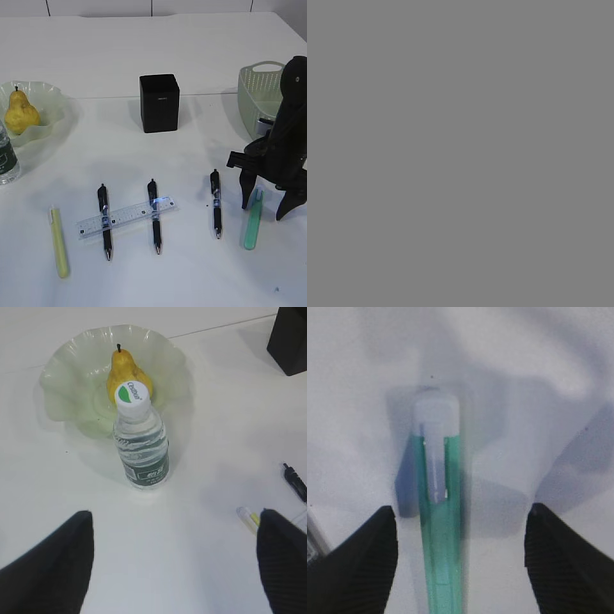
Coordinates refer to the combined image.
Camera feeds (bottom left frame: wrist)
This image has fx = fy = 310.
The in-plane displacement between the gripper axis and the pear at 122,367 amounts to 6.8 cm left and 2.2 cm up.
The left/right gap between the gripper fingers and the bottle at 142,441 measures 3.1 cm left.
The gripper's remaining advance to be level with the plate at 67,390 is 38.7 cm.
